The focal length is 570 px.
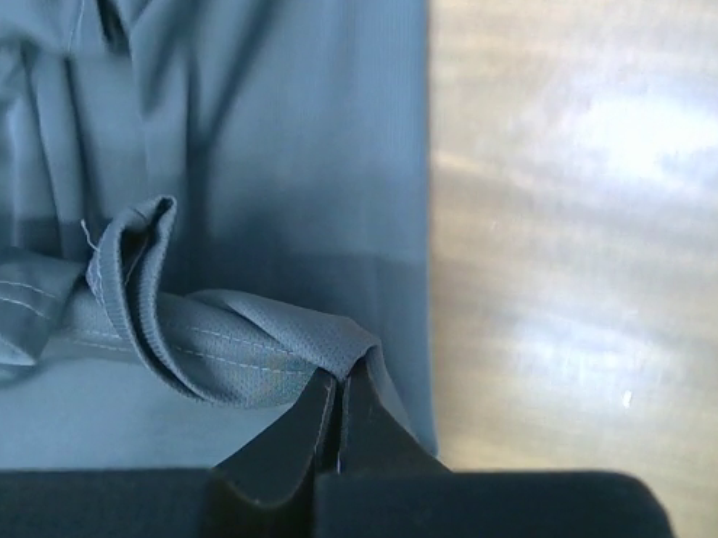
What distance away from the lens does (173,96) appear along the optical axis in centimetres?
20.7

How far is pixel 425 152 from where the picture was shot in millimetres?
202

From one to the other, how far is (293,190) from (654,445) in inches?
6.92

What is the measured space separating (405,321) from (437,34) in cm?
10.3

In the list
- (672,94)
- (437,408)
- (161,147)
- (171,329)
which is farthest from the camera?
(437,408)

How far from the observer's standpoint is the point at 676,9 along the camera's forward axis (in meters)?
0.183

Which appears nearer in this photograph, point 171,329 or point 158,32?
point 171,329

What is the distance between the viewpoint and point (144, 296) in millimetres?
148

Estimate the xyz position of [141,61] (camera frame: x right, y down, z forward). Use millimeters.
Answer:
(-76, -72, 202)

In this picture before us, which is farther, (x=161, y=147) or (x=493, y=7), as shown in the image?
(x=161, y=147)

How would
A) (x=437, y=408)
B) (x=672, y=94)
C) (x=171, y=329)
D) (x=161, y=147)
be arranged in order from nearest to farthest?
(x=171, y=329), (x=672, y=94), (x=161, y=147), (x=437, y=408)

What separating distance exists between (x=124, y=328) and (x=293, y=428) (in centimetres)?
7.7

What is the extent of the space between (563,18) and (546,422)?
15.1 cm

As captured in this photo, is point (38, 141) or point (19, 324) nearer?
point (19, 324)

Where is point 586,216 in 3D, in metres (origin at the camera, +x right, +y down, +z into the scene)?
(0.082, -0.019, 0.204)

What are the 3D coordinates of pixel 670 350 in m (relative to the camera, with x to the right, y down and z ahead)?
(0.119, 0.031, 0.212)

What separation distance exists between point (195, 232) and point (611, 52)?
6.31 inches

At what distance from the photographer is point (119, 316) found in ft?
0.492

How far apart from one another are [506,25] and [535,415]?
5.79 inches

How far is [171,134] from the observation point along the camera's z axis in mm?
211

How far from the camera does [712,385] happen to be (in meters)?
0.214

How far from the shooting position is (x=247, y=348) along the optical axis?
148 millimetres

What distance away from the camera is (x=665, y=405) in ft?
0.718
